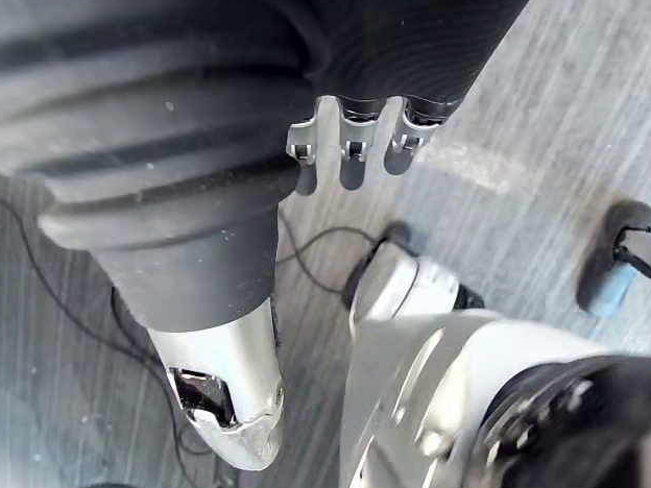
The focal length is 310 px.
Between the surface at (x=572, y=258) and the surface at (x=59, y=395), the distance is 132.3cm.
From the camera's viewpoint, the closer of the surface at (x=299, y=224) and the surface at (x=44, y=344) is the surface at (x=299, y=224).
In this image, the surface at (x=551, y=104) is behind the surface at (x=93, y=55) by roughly 49.7cm.
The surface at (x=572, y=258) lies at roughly 55.7cm from the camera.
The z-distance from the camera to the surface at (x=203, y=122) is 4.3cm.
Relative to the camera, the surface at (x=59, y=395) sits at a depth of 88.8cm.
